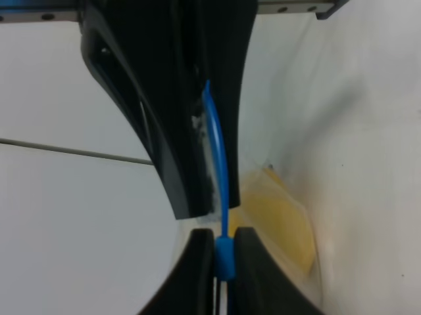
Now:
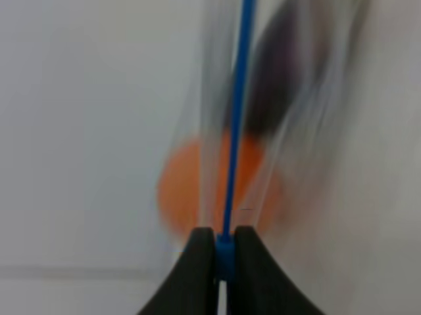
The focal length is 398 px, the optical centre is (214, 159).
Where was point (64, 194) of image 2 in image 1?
out of view
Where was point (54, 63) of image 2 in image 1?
out of view
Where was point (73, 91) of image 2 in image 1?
out of view
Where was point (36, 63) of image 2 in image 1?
out of view
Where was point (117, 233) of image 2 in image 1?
out of view
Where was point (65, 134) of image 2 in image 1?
out of view
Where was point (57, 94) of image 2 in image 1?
out of view
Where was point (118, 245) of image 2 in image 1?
out of view
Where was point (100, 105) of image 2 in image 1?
out of view
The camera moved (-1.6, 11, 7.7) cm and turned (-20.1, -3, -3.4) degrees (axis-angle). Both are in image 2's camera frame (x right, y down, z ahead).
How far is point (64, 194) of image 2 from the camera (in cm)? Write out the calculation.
Same point in image 1: out of view, so can't triangulate
Depth ~ 35.8 cm
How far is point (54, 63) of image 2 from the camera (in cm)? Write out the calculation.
Same point in image 1: out of view, so can't triangulate
Depth ~ 33.6 cm
